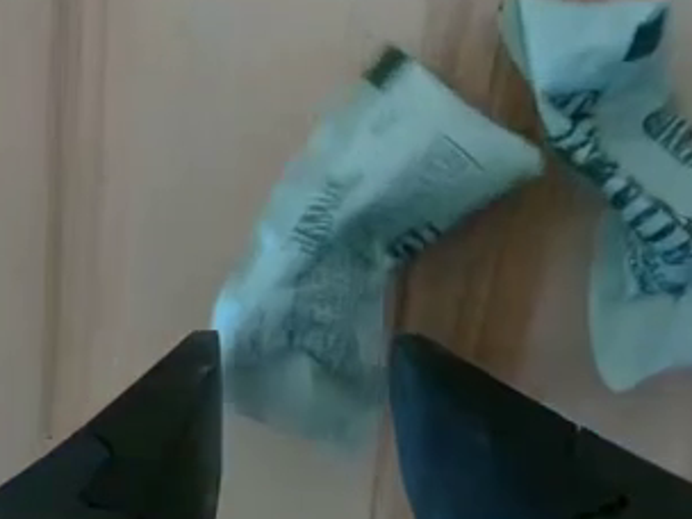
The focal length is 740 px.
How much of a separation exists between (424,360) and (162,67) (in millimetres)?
57

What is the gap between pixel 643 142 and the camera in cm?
10.4

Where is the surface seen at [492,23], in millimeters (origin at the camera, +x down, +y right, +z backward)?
(-33, 20, -106)

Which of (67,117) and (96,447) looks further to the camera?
(67,117)

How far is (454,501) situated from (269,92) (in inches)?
2.40

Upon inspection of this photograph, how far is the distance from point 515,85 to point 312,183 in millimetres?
32

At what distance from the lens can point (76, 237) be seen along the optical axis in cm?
11.2

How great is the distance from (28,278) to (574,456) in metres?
0.08

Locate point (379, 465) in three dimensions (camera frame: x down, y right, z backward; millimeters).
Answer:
(32, 5, -117)

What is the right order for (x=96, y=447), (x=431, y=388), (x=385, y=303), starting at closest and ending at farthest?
(x=96, y=447) < (x=431, y=388) < (x=385, y=303)

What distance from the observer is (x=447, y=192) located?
10.2 centimetres

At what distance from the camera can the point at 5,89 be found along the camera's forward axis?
0.355ft

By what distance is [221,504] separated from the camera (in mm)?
119

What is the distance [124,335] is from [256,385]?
23 mm

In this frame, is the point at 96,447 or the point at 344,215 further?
the point at 344,215

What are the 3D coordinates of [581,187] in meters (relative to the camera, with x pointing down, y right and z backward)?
(-0.010, 0.033, -0.110)

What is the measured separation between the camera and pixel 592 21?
99 millimetres

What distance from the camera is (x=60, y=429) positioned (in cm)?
11.7

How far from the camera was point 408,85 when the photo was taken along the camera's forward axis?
101 millimetres

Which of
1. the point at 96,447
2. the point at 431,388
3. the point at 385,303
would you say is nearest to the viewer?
the point at 96,447

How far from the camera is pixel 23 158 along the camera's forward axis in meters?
0.11

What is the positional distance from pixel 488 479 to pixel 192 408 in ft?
0.10
